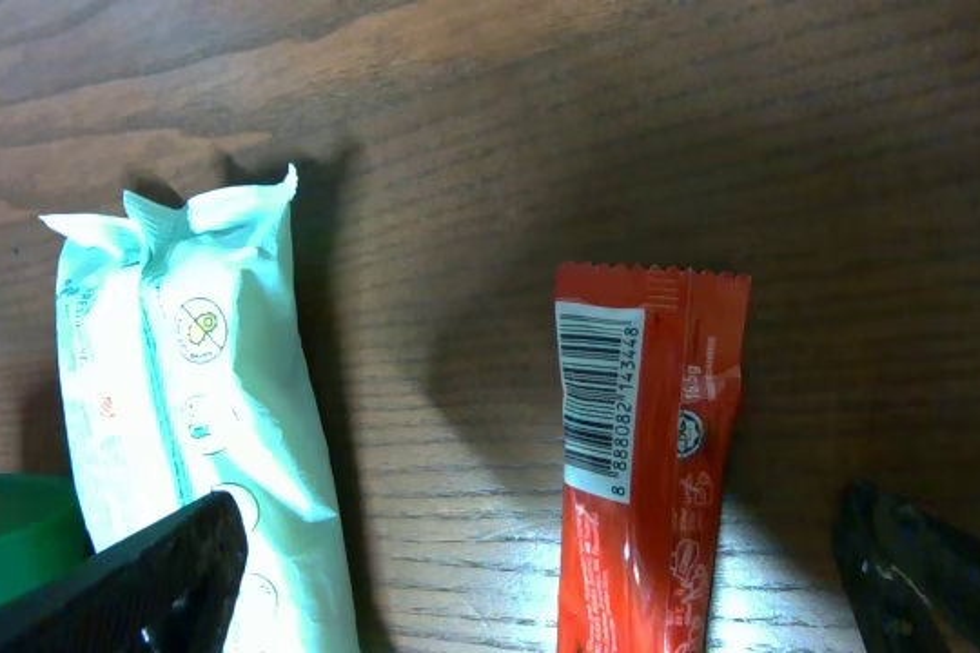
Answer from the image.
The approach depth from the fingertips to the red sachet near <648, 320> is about 2 cm.
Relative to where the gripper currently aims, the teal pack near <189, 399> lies 7 cm left and 1 cm up.
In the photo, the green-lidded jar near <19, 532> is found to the left of the gripper.
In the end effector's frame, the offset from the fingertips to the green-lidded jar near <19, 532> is 13 cm left, 4 cm down and 4 cm forward.
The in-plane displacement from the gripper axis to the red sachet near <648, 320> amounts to 2 cm right and 3 cm up.
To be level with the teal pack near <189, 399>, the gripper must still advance 3 cm.
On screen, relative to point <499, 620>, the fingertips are higher.
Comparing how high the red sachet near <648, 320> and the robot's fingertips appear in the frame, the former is higher.
